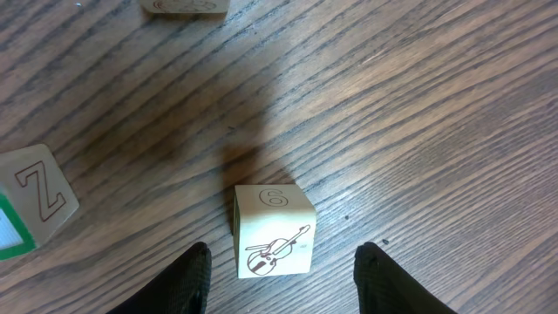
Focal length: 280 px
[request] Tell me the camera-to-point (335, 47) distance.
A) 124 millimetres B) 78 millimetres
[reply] A) 124 millimetres
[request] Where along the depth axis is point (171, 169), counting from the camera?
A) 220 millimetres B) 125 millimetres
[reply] B) 125 millimetres
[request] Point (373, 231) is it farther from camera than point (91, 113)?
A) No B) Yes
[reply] B) Yes
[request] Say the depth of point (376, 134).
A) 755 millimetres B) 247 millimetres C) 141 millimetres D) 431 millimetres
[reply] C) 141 millimetres
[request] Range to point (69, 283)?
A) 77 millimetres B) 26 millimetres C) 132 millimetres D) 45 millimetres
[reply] C) 132 millimetres
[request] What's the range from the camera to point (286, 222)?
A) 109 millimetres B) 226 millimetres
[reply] A) 109 millimetres
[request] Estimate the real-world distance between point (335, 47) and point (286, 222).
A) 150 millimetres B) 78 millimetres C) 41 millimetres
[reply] B) 78 millimetres
